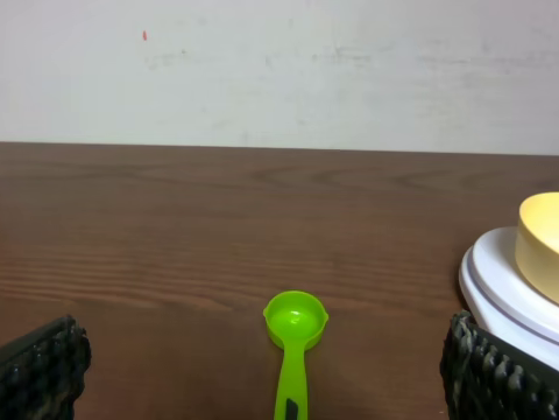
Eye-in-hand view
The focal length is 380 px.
Q1. In the picture, would the white scale at (528, 306) be moved right or left to get to the green scoop at (295, 342)?
A1. left

Q2. Would a 0.3 m forward shift leave the gripper's fingertips beyond the white scale at (528, 306)?
A2. yes

